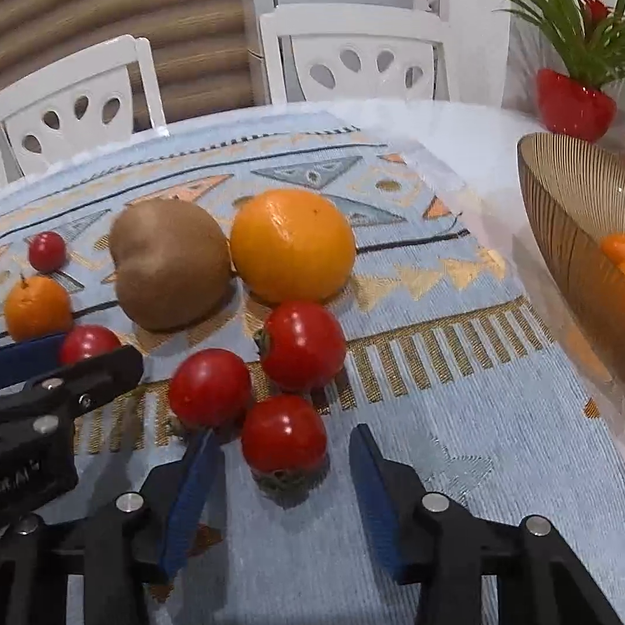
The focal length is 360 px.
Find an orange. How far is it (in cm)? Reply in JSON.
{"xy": [292, 243], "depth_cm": 14.1}
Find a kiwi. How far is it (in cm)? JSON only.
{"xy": [168, 248], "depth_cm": 13.8}
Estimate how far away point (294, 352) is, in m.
0.121
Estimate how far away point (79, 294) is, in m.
0.192
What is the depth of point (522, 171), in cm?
14.7
